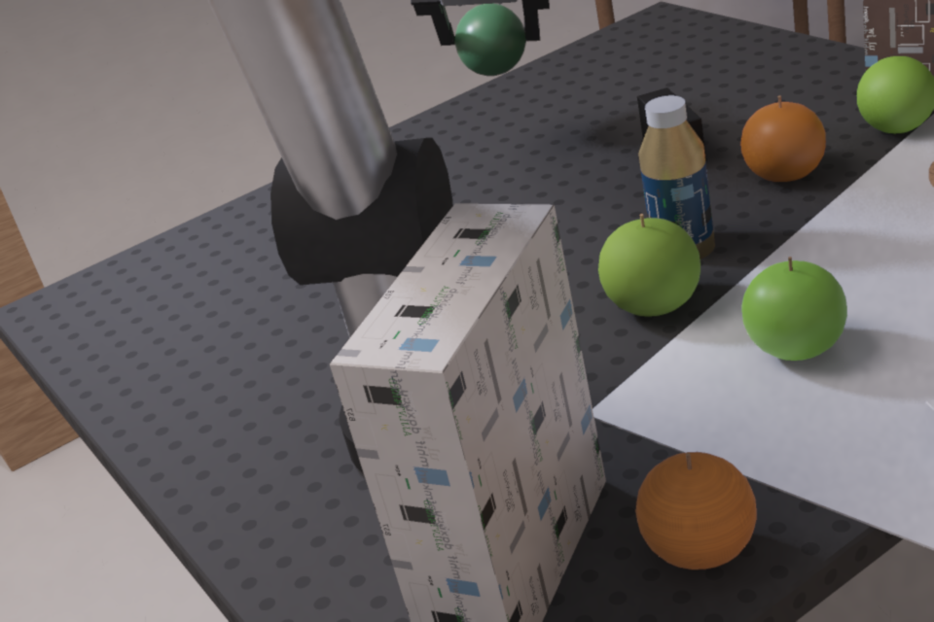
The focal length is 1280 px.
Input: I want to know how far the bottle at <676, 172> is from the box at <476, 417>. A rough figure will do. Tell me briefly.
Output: It comes to 413 mm.
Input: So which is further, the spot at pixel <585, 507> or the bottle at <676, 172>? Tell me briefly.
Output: The farther one is the bottle at <676, 172>.
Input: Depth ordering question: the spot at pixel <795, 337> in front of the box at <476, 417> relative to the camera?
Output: nope
